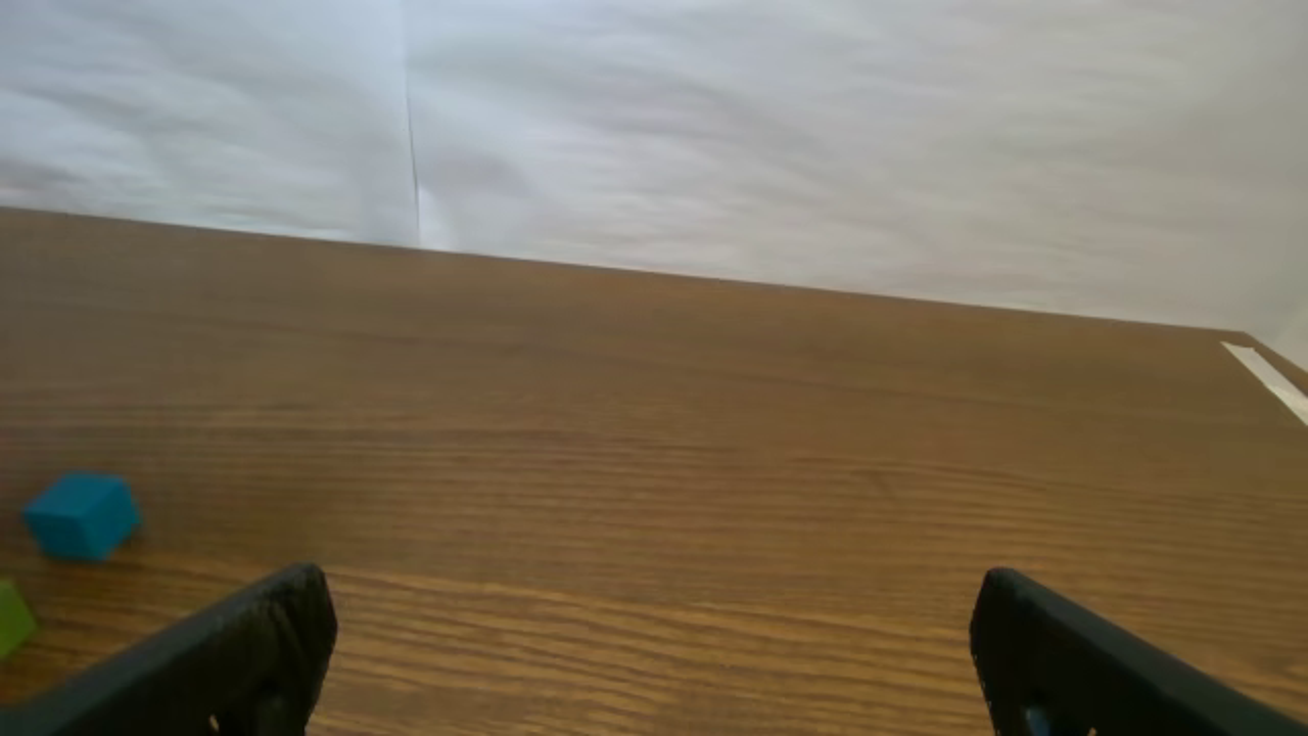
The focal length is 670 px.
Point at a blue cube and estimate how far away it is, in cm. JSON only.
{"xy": [82, 514], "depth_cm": 29.1}
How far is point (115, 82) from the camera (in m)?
0.57
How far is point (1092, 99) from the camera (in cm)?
54.5
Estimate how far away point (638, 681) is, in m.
0.27
